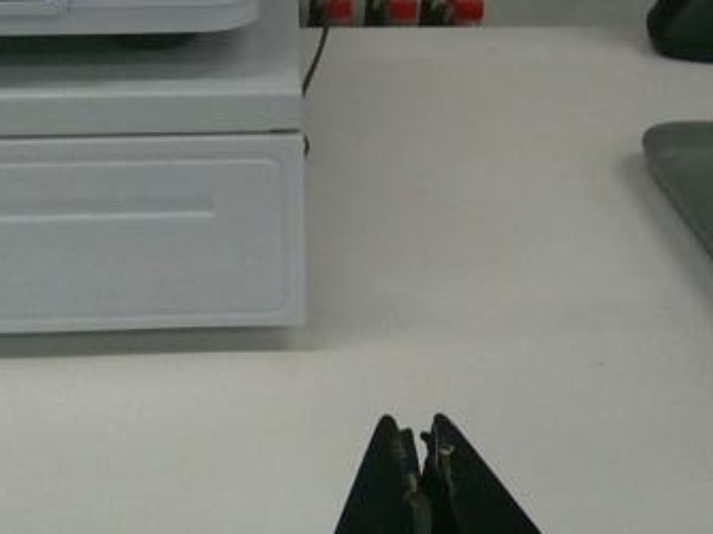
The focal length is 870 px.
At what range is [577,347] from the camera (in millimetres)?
350

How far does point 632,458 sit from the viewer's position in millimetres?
298

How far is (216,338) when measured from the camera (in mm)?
348

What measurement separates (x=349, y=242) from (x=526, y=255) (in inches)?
3.32

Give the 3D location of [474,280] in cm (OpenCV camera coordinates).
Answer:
(5.3, 0.6, 39.0)

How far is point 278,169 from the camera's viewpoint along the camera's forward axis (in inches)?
11.81

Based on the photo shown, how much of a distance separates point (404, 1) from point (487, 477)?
860 mm

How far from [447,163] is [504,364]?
7.37 inches

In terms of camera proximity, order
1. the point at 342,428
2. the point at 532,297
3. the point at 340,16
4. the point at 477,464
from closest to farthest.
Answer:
the point at 477,464 < the point at 342,428 < the point at 532,297 < the point at 340,16

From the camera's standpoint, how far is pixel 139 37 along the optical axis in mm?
328

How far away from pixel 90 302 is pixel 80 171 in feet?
0.174

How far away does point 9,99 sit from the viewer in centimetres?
27.8

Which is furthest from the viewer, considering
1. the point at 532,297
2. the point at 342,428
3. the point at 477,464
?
the point at 532,297

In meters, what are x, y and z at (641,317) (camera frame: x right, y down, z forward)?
(0.120, 0.021, 0.369)

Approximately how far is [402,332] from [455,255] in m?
0.070

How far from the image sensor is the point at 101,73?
297mm

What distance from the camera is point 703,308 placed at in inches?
14.75

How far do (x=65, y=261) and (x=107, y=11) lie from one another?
0.300 feet

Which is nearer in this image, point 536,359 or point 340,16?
point 536,359

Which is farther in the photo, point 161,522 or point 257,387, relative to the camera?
point 257,387

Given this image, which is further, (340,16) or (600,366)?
(340,16)

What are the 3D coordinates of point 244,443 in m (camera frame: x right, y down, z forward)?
(-0.039, 0.061, 0.298)

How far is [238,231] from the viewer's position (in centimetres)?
31.0
